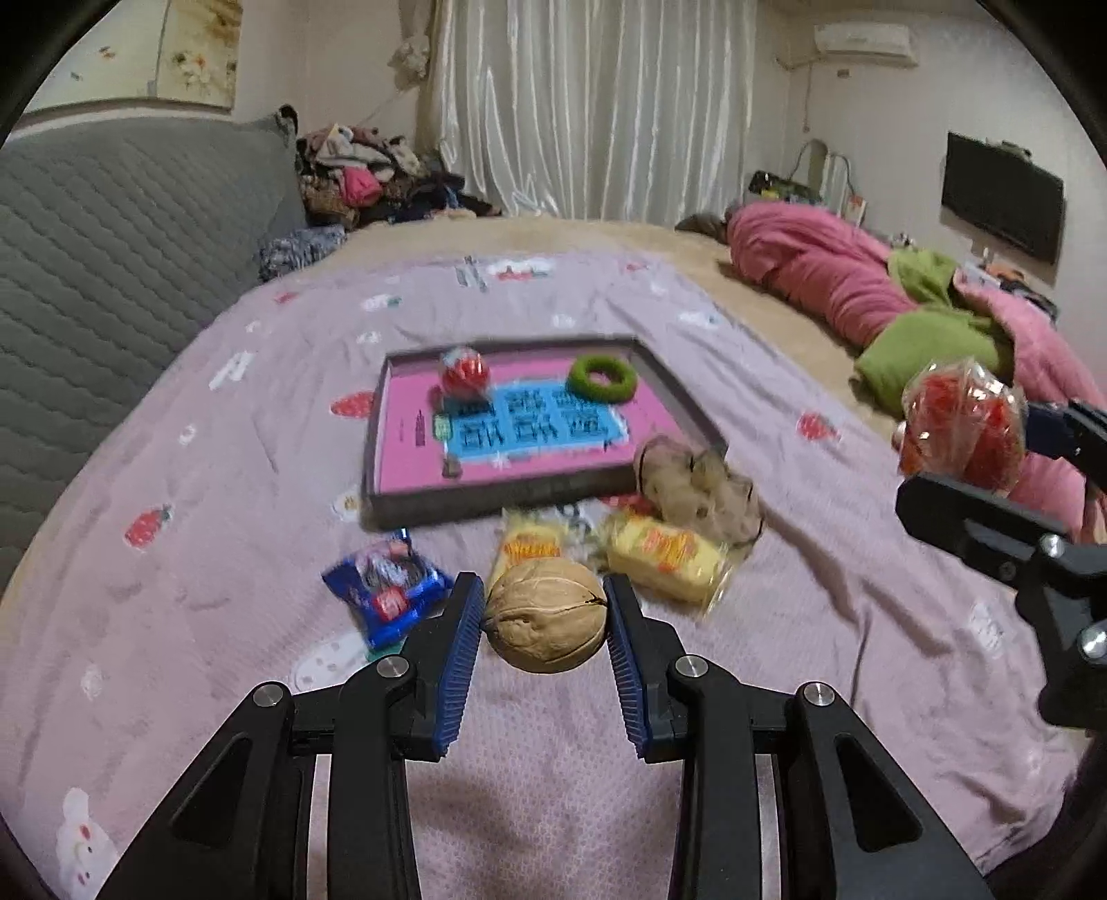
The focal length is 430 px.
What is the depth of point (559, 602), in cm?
10.5
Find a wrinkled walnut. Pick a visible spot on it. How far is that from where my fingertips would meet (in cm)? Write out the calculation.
Where the fingertips would meet: pixel (546, 586), depth: about 13.1 cm
Wrinkled walnut: pixel (546, 615), depth: about 10.3 cm
Forward = object depth - fingertip depth = 10.3 - 13.1 = -2.8 cm
Right of the fingertips: about 0.0 cm
Down from the fingertips: about 0.0 cm
Distance = sqrt(forward^2 + right^2 + down^2) = sqrt((-2.8)^2 + 0.0^2 + 0.0^2) = 2.8 cm
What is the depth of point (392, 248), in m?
1.044
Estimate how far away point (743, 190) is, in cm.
245.2
